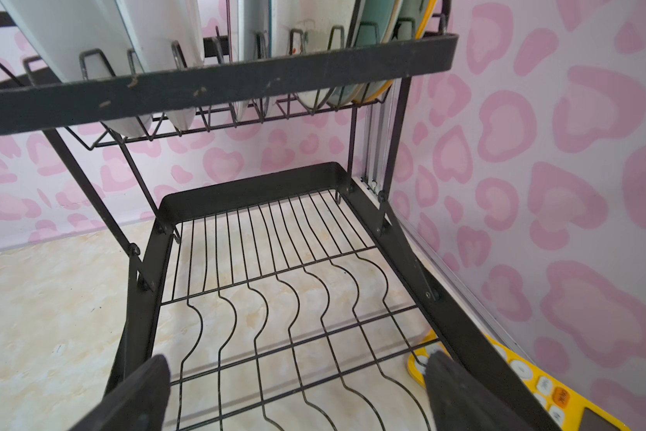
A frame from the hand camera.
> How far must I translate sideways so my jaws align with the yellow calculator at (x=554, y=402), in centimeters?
20.8 cm right
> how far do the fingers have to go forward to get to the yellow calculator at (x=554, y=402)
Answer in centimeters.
6.0 cm
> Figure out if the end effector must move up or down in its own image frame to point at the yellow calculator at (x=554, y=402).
Down
